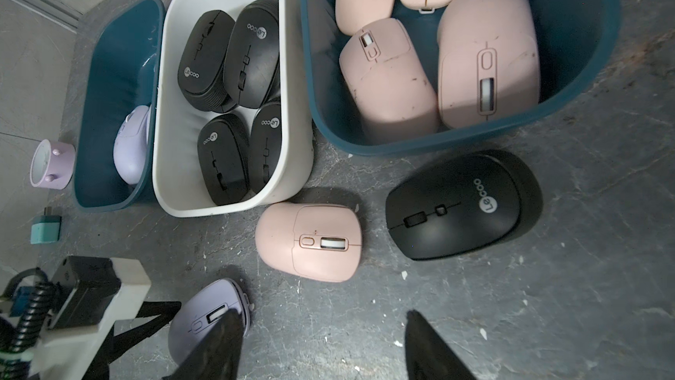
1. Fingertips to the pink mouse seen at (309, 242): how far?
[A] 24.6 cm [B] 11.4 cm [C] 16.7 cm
[B] 11.4 cm
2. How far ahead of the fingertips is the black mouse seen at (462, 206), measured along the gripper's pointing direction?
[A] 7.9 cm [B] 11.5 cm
[A] 7.9 cm
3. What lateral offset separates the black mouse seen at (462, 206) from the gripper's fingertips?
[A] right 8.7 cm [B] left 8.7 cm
[A] right 8.7 cm
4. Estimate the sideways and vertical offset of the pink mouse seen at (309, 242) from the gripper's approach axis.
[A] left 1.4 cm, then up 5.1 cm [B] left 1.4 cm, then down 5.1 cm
[B] left 1.4 cm, then down 5.1 cm
